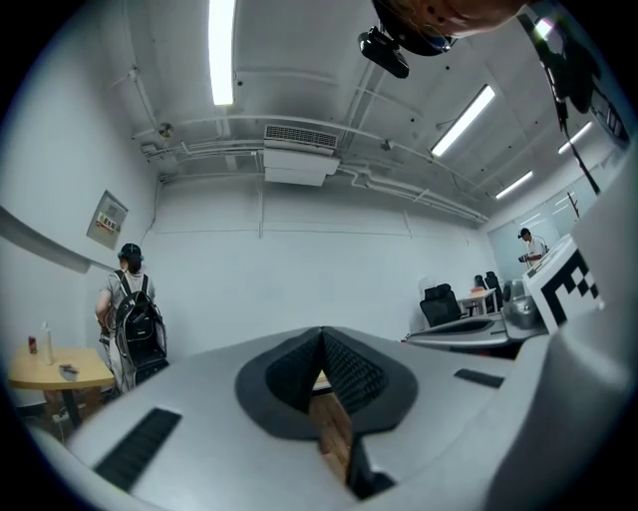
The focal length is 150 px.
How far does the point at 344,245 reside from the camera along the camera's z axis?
177.5 cm

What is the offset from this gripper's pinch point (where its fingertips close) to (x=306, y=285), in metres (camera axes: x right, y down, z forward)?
(-0.155, 0.265, 1.436)

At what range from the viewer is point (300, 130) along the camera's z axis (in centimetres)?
116.6

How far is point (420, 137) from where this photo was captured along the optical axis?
1487mm

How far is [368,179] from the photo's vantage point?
165.4 cm

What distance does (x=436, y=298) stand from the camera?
1558 mm

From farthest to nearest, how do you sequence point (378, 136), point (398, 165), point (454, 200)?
point (454, 200) > point (398, 165) > point (378, 136)

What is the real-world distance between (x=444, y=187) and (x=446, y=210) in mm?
440

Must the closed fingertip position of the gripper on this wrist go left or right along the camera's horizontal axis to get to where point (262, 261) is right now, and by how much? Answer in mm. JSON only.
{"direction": "left", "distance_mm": 610}

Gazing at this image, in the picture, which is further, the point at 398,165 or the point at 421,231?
the point at 421,231

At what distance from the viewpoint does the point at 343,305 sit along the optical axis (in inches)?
62.20

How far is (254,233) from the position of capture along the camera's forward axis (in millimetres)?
1559

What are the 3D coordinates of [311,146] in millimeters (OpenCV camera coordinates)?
(-89, -1075, 1285)

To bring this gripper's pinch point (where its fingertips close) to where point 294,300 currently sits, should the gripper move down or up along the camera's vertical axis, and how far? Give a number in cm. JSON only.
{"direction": "down", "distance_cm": 40.9}

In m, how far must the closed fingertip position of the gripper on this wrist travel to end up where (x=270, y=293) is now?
1.464

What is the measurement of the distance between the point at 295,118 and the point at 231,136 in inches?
29.31

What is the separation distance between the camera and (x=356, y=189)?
206.9 cm

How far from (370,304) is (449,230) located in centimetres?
238.3

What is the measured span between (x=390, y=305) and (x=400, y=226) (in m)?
1.177

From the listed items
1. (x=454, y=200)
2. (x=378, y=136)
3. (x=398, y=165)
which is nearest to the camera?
(x=378, y=136)

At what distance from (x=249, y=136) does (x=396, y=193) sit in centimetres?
198.2

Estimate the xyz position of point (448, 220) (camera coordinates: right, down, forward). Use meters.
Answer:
(2.636, -0.734, 2.520)

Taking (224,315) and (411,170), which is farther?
(411,170)

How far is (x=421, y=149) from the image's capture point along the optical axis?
1648mm

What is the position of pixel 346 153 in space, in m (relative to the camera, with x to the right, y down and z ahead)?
(0.306, -1.218, 1.573)

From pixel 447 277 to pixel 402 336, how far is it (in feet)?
4.448

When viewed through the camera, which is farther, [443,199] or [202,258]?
[443,199]
